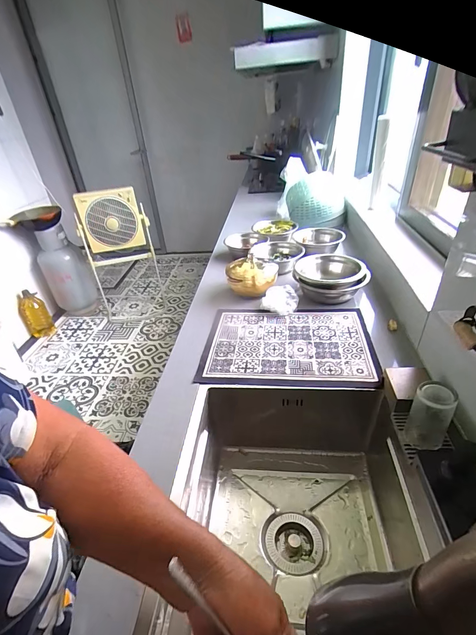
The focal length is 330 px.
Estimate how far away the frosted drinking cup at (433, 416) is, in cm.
51.1
